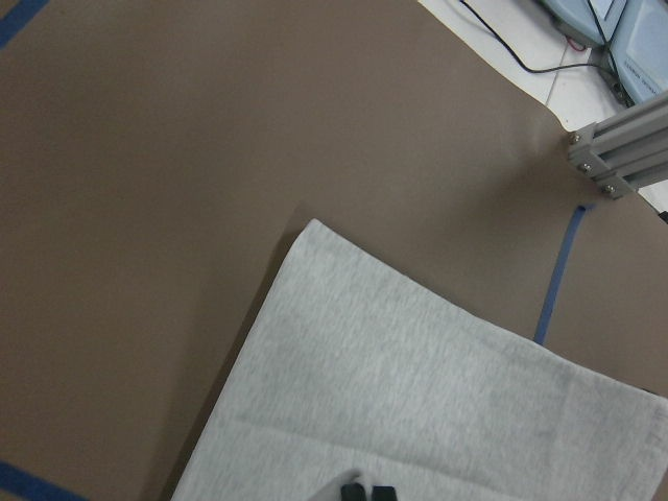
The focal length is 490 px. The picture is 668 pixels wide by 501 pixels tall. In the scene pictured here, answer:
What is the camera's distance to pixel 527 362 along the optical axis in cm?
36.1

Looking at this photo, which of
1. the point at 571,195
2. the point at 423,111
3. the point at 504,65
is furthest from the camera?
the point at 504,65

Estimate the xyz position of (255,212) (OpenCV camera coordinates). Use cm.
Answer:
(-4.9, -2.5, 29.9)

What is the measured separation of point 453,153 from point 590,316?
0.179 m

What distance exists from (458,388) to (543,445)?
0.085 metres

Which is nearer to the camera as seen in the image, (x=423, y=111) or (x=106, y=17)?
(x=106, y=17)

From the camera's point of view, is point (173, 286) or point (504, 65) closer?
point (173, 286)

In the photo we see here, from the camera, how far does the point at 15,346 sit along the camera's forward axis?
0.233m

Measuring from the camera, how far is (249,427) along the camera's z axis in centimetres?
26.8

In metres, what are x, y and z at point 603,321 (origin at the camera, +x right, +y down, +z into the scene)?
(0.227, 0.058, 0.409)

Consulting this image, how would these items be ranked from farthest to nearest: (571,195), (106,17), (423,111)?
(571,195) > (423,111) > (106,17)

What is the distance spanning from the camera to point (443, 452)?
1.042 ft

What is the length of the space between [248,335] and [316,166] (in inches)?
4.73

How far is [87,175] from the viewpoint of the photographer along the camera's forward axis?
26.2 centimetres

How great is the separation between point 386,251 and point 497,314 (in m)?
0.102

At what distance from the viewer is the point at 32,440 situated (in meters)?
0.227

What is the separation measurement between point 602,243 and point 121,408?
399mm

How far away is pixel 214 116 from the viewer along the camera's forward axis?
0.984 feet

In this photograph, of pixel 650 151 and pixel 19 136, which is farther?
pixel 650 151

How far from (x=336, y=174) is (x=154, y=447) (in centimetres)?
19.6

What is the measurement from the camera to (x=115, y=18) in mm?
286

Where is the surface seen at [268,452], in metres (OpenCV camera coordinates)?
(-0.037, 0.111, 0.271)

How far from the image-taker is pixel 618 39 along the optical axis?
2.081ft
